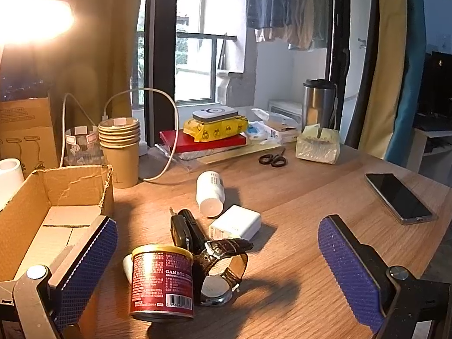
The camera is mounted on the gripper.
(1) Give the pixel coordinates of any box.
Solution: x=48, y=221
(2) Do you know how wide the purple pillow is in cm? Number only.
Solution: no purple pillow in view
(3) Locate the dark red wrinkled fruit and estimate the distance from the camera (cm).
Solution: not in frame
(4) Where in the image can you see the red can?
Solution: x=161, y=283
